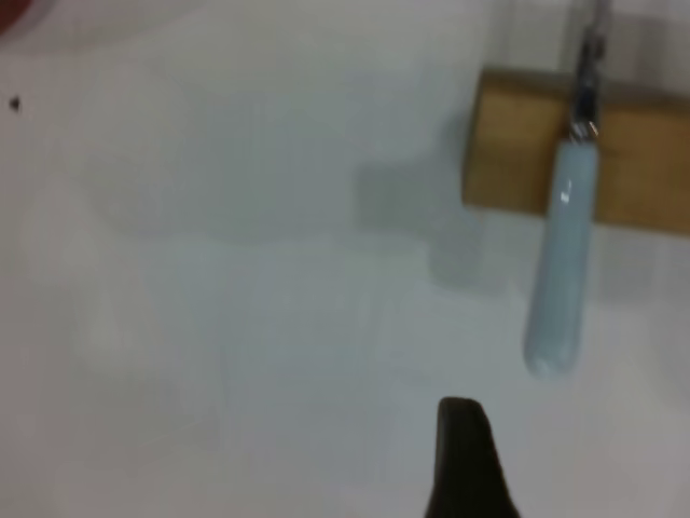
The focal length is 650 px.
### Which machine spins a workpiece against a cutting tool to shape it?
A lathe

### How far away from the viewer does the pale handle at pixel 563,248 sit? (Unit: inches)
7 inches

### Now find how far the pale handle at pixel 563,248 is from the spot at 30,23. (Unit: inches)
7 inches

### The spot at 555,134 or the spot at 368,205, which one's closer?
the spot at 555,134

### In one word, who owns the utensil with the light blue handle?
Unknown

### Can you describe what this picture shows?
A blurry view of a pale surface where a metal utensil with a light blue handle rests across a brown wooden block, with a dark gripper finger at the bottom edge.

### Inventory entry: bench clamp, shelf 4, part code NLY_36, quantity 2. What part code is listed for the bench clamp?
The bench clamp's part code is NLY_36.

### i need the depth for the spot at 30,23
(Unit: inches)
9 inches

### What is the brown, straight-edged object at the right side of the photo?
A wooden block

